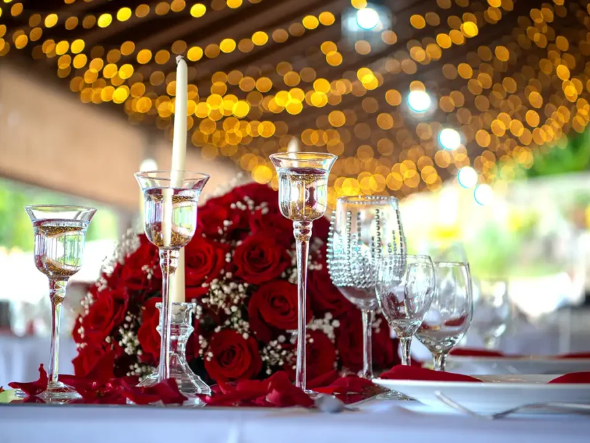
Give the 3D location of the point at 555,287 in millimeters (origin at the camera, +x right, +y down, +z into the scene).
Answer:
(4764, 1198, 14774)

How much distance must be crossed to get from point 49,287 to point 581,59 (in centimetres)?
648

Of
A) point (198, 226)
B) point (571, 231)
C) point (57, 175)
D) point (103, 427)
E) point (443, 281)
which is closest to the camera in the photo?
point (103, 427)

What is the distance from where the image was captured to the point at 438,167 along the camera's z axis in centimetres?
1201

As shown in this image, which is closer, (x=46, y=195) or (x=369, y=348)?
(x=369, y=348)

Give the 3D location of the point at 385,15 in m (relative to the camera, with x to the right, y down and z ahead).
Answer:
(0.57, -1.30, 5.10)

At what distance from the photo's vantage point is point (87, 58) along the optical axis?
6110 millimetres

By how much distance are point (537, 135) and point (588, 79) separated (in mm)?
2500

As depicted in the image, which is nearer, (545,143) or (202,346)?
(202,346)

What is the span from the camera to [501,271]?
17388 mm

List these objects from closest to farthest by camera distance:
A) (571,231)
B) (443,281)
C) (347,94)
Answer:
1. (443,281)
2. (347,94)
3. (571,231)

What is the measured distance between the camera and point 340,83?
25.6 feet

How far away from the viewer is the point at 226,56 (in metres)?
6.74

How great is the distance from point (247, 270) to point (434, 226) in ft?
52.8

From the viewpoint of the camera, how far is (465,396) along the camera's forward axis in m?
0.73

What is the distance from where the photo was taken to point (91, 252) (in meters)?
9.48

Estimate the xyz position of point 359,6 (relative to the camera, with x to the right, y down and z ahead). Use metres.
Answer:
(0.46, -1.52, 5.71)

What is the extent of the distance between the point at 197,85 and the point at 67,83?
1191 mm

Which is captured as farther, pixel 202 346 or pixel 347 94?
pixel 347 94

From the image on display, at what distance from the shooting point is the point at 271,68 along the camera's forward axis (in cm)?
713

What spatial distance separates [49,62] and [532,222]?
42.9 feet

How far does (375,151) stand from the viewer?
37.0 feet

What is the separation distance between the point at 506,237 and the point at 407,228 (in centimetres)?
229
